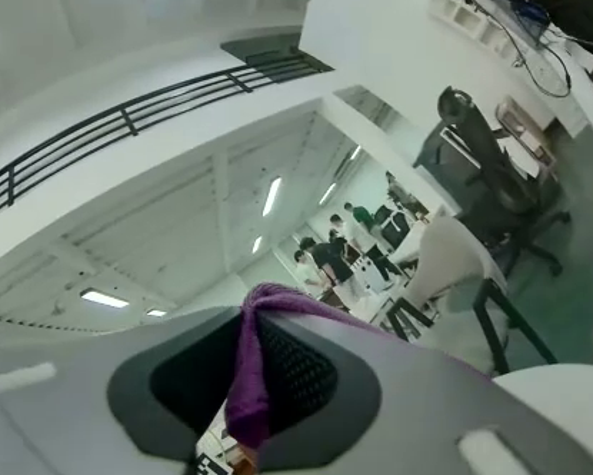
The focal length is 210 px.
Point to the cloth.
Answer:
(252, 409)

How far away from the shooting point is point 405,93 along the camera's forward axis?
2495 millimetres

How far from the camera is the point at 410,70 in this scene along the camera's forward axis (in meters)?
2.229

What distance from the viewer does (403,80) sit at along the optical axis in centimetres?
238.3

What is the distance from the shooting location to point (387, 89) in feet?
8.576

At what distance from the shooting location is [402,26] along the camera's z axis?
1.881 metres

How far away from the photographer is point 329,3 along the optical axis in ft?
7.049

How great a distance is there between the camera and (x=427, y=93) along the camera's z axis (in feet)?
7.495
